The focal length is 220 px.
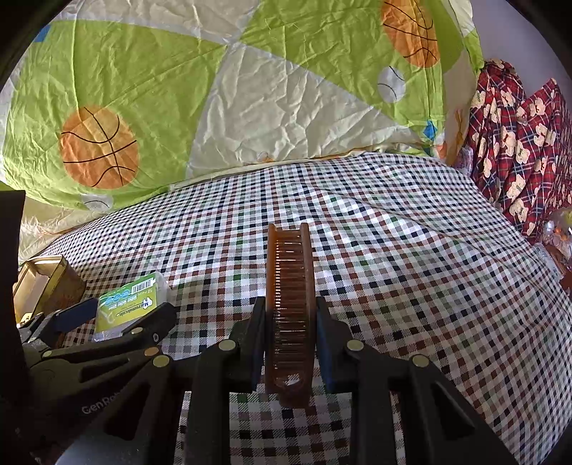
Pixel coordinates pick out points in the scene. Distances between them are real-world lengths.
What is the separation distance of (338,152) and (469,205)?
0.225m

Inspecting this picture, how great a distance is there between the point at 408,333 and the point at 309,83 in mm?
319

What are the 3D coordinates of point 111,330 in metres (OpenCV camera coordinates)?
(-0.137, 0.065, 0.119)

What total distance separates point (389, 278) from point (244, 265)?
12.3 cm

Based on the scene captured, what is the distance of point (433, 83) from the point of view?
246 mm

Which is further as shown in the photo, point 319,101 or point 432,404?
point 319,101

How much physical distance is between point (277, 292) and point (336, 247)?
10.5 centimetres

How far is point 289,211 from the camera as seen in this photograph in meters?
0.243

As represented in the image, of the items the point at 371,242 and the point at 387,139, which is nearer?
the point at 371,242

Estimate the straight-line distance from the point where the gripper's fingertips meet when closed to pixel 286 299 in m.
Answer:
0.027

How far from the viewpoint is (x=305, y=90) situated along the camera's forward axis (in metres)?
0.254

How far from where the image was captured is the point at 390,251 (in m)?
0.185

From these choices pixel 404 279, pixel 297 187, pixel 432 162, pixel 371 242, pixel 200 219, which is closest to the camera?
pixel 404 279

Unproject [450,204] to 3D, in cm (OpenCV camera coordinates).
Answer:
(21.7, -5.6, 23.2)

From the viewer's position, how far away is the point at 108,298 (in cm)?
14.1

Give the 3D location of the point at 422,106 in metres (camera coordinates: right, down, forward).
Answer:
(0.242, -0.252, 0.280)

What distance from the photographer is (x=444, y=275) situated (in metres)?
0.158

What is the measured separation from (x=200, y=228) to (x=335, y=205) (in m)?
0.157

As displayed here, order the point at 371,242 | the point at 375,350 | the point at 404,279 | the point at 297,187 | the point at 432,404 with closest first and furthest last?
the point at 432,404, the point at 375,350, the point at 404,279, the point at 371,242, the point at 297,187

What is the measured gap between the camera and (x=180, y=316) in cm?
15.5

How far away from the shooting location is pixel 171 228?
0.247 m

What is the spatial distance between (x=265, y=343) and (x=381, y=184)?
25.2 centimetres

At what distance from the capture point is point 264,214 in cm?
24.5

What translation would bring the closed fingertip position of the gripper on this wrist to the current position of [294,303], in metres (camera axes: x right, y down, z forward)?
(0.002, -0.009, -0.025)

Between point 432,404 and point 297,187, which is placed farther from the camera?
point 297,187

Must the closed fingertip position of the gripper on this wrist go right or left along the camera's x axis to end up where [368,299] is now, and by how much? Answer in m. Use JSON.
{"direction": "right", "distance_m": 0.058}

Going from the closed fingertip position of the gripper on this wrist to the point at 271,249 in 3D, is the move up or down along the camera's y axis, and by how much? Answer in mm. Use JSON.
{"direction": "up", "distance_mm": 35}
